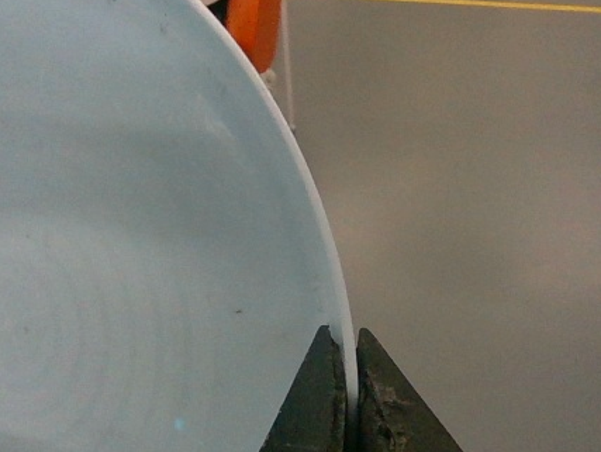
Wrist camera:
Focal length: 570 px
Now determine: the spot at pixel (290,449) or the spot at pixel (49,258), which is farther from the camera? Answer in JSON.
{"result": "spot at pixel (49,258)"}

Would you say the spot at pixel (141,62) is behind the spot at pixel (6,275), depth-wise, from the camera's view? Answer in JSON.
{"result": false}

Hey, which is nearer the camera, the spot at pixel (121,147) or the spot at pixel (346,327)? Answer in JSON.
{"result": "spot at pixel (346,327)"}

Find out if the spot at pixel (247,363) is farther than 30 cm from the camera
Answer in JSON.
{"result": false}

